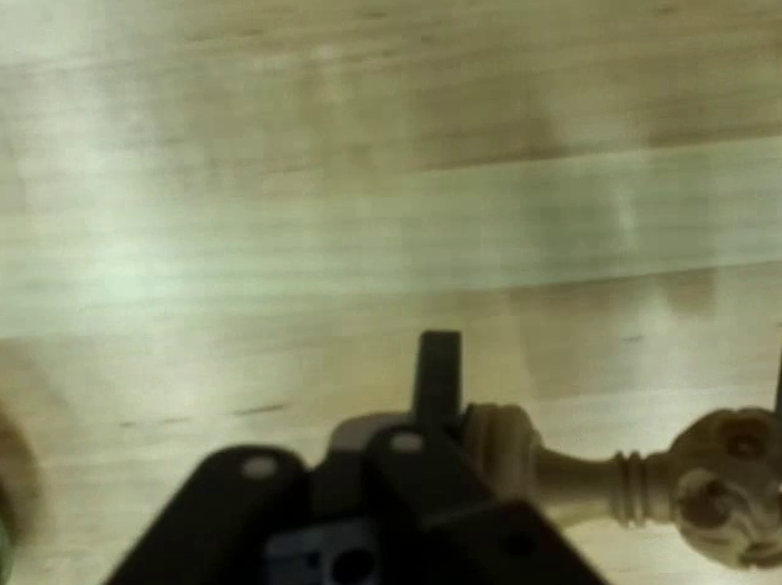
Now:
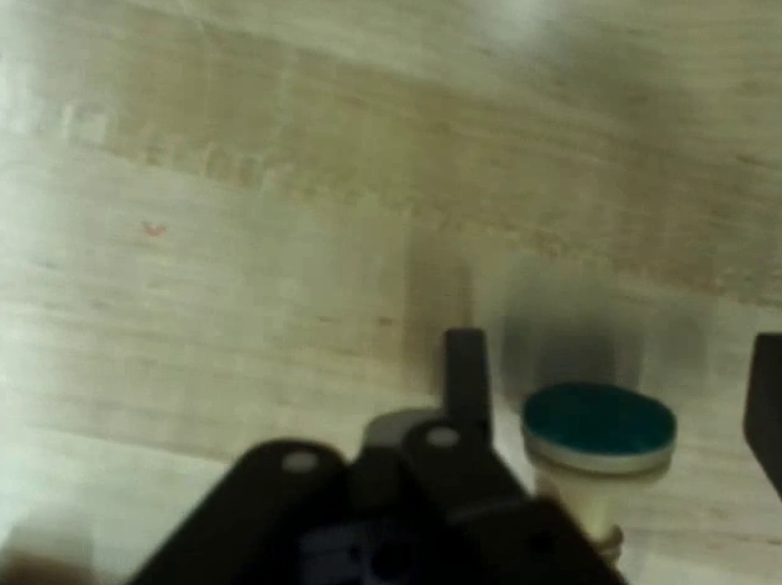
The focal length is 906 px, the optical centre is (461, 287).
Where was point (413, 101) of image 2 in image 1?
out of view
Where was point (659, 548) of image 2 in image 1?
out of view
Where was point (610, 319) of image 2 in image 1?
out of view
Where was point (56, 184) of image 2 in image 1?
out of view
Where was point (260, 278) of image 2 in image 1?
out of view
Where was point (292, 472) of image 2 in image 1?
on the gripper
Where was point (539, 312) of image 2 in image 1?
out of view
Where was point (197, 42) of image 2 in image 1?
out of view
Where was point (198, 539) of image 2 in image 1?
on the gripper
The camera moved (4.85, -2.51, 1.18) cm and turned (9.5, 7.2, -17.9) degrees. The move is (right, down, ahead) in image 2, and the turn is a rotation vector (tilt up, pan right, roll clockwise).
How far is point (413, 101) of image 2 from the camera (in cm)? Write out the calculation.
Same point in image 1: out of view, so can't triangulate
Depth by eye ~ 16.4 cm
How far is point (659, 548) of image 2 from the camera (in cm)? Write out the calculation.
Same point in image 1: out of view, so can't triangulate
Depth by eye ~ 18.5 cm
